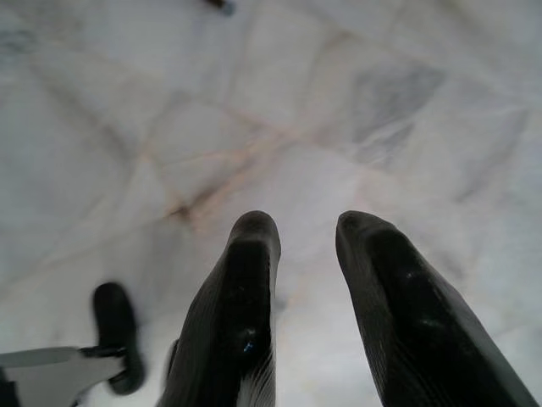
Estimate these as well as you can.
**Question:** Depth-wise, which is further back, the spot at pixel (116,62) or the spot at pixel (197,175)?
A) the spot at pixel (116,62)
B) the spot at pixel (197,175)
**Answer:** A

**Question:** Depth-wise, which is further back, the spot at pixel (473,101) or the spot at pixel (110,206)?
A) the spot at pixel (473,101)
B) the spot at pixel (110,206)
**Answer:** A

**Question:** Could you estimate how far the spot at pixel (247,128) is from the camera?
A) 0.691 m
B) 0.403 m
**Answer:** A

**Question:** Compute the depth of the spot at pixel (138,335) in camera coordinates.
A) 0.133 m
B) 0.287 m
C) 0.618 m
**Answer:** C

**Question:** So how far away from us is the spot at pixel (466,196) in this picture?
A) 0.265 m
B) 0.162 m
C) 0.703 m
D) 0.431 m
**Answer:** C

